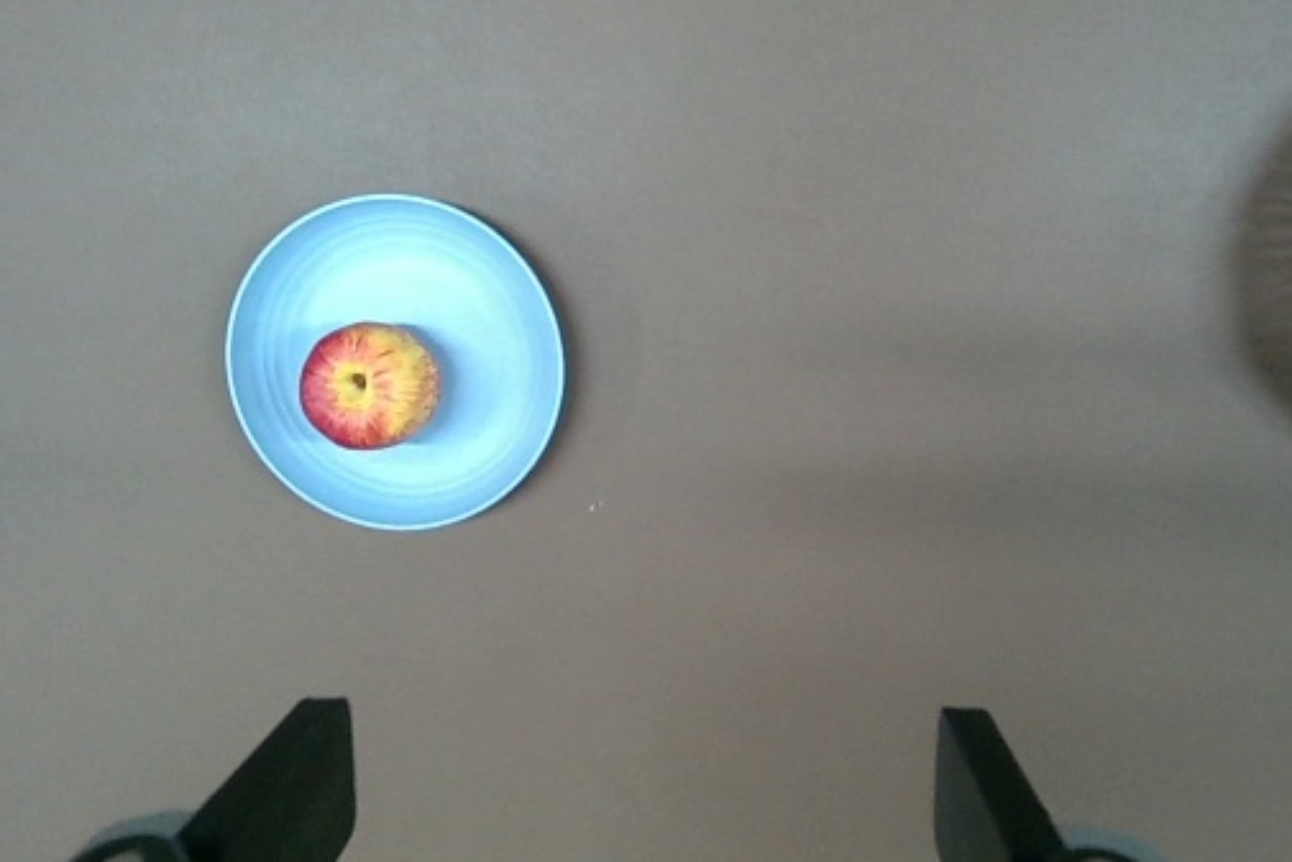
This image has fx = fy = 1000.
If the blue plate at <408, 262> were laid flat and centered on top of the apple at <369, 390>, would it overhang the edges?
A: yes
B: no
A
When the apple is dragged toward the photo's centre, which side of it leads, right or left?
A: left
B: right
B
Suppose a robot drags the apple a little to the left. Relative to the image, is that away from the centre or toward the centre?
A: toward the centre
B: away from the centre
B
